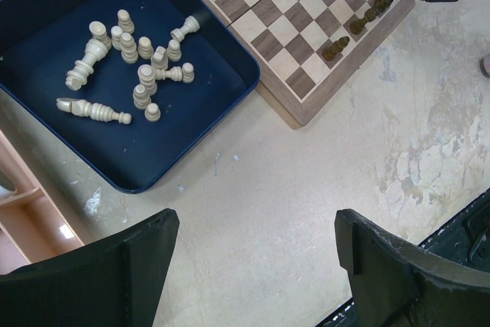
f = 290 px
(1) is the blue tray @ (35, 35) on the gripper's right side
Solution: Nope
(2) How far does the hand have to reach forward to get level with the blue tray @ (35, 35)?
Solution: 20.2 cm
